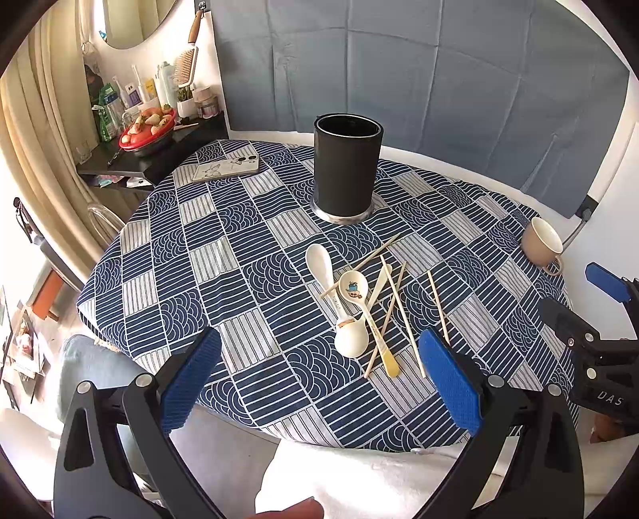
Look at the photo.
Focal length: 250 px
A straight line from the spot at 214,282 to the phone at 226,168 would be 30.7 cm long.
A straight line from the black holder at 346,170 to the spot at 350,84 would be 32.9 cm long.
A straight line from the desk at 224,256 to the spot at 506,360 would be 47.6 cm long.
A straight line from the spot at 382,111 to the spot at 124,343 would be 72.1 cm long.
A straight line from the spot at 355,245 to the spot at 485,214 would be 33.0 cm long.
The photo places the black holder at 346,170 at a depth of 34.5 cm.
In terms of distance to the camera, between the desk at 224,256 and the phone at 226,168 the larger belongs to the phone.
